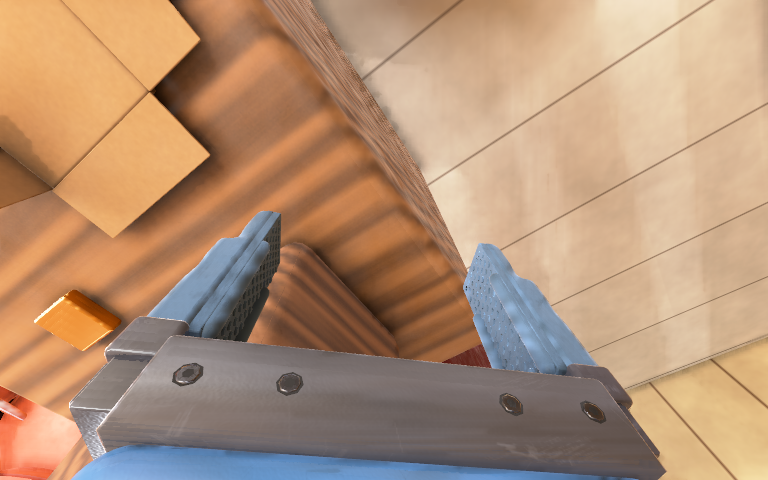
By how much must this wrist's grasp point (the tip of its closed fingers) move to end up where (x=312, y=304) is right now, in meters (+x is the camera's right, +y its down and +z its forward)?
(-0.057, 0.048, 0.104)

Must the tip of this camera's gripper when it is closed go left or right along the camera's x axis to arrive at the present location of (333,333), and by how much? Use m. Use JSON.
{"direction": "left", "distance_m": 0.040}

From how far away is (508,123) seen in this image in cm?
100.3

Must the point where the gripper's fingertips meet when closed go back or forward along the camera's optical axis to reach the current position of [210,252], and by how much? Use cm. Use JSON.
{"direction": "back", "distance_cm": 4.9}

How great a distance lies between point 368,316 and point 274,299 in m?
0.132

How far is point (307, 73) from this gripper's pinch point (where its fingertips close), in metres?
0.186

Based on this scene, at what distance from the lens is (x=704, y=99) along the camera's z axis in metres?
0.983

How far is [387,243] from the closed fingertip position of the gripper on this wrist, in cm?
17.0

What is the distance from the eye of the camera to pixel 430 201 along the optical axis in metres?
0.639

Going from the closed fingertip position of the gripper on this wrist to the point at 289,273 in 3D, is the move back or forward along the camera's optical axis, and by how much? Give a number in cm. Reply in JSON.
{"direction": "forward", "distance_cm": 10.5}

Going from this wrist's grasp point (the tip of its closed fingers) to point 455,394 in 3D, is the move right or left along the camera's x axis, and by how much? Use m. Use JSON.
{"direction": "right", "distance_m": 0.017}

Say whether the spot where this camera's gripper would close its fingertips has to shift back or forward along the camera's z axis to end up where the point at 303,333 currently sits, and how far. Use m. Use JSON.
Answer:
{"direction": "forward", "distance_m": 0.074}

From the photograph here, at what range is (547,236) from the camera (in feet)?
3.957

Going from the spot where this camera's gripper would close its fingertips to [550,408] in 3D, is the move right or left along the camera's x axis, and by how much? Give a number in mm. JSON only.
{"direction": "right", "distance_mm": 36}

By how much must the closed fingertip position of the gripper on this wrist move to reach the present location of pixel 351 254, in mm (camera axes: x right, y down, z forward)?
(-32, 9, 175)

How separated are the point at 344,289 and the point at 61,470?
0.760 feet

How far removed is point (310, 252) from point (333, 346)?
3.76 inches

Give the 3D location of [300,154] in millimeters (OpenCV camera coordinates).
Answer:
(-75, -77, 278)

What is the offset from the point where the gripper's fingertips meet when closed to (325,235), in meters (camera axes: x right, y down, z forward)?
(-0.058, -0.011, 0.164)

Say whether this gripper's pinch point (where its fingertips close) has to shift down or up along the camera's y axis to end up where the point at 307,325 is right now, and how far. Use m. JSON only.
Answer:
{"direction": "down", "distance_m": 0.059}
